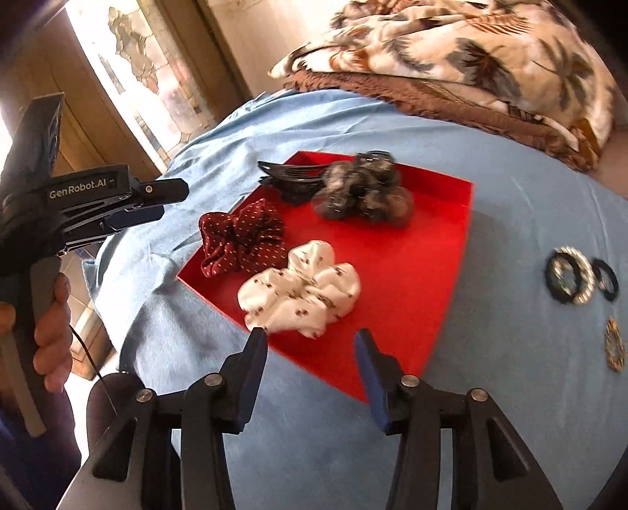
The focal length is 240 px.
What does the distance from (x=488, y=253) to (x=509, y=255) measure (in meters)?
0.03

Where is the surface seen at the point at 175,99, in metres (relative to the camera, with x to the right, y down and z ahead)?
(-0.571, -0.731, 0.710)

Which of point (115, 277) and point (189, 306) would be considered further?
point (115, 277)

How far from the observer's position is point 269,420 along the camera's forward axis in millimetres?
159

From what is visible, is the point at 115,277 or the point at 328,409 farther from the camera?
the point at 115,277

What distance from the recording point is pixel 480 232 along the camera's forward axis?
0.676 ft

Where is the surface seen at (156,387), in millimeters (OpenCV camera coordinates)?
(-164, 124, 198)

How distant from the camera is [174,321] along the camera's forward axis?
0.22m

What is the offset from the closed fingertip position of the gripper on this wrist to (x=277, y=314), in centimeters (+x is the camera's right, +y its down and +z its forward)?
(-2.3, -0.7, 3.1)

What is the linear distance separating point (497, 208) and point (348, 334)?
230mm

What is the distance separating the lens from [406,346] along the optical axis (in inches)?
6.56

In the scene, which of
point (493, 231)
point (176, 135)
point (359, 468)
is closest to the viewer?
point (359, 468)

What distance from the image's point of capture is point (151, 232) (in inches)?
14.38

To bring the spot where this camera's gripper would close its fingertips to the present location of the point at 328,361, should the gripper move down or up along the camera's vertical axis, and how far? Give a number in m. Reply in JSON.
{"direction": "down", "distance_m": 0.032}

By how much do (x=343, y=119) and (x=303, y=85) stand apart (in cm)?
29.4

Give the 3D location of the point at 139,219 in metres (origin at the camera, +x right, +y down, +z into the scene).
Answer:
(-0.150, -0.046, 0.170)

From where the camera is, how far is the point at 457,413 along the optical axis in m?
0.06

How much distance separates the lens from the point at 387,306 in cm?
18.9

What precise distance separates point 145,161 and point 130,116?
21.8 cm

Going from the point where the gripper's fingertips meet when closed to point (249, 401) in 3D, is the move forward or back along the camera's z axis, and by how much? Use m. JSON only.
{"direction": "back", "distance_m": 0.050}

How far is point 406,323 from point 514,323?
0.10 m

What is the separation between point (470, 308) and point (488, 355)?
43mm

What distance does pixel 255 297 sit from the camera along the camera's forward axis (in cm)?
17.7

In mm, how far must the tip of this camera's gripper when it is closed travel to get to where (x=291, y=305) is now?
38

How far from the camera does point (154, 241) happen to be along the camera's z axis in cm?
34.4

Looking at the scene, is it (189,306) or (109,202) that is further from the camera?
(189,306)

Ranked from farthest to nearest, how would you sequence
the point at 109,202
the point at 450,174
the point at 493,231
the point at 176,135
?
the point at 176,135 > the point at 450,174 > the point at 493,231 > the point at 109,202
